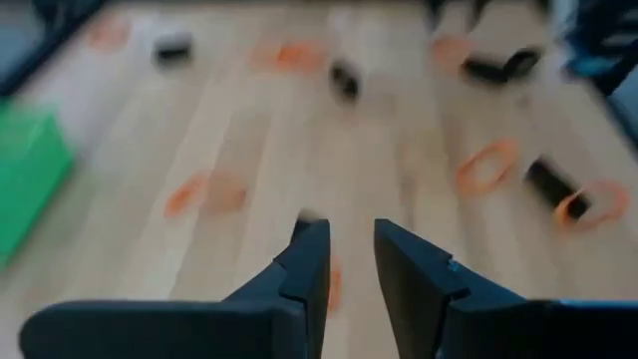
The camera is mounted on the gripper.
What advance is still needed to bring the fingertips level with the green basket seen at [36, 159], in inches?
7.2 in in the pointing direction.

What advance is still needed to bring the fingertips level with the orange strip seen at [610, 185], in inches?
7.2 in in the pointing direction.

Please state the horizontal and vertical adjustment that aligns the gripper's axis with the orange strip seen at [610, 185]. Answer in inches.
Shift 10.1 in right and 1.9 in down.

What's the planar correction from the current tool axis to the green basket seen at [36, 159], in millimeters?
You'd move 272 mm left and 24 mm down.

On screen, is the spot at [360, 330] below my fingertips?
Yes.

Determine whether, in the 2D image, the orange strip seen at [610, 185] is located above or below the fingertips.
In the 2D image, the orange strip seen at [610, 185] is above the fingertips.

